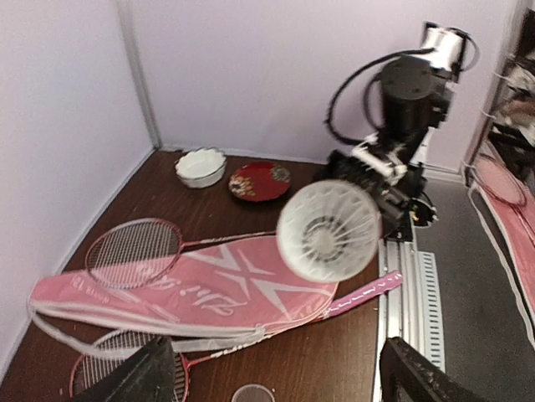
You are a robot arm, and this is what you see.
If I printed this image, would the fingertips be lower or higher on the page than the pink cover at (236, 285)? Lower
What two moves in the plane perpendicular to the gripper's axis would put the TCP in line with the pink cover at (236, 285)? Left by 3 inches / down by 10 inches
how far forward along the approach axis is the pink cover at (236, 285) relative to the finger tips Approx. 13 inches
